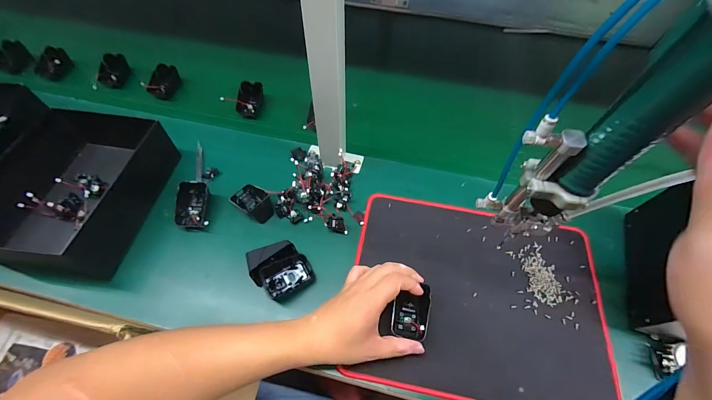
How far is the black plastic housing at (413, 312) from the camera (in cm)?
39.6
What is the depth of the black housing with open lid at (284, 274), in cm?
43.6
